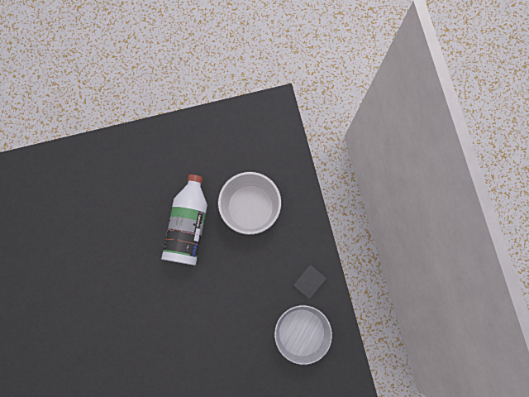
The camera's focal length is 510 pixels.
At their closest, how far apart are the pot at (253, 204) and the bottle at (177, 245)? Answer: 0.03 m
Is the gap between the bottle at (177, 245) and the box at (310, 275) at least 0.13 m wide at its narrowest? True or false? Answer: true
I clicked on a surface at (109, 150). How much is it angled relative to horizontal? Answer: 0 degrees
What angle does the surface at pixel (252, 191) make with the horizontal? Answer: 0 degrees
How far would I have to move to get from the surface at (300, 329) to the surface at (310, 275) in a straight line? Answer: 0.11 m
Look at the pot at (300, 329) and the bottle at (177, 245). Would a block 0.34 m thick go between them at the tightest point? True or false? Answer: false
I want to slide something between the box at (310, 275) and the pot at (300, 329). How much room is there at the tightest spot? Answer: 0.02 m
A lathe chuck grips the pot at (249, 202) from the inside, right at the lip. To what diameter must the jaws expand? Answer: 0.12 m
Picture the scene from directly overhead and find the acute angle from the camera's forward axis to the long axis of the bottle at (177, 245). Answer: 11 degrees
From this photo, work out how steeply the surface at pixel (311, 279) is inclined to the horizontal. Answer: 0 degrees
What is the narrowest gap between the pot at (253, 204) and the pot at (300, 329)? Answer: 0.16 m
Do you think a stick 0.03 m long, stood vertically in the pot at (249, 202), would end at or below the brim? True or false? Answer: true
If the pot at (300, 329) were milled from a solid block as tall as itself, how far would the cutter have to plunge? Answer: 0.05 m
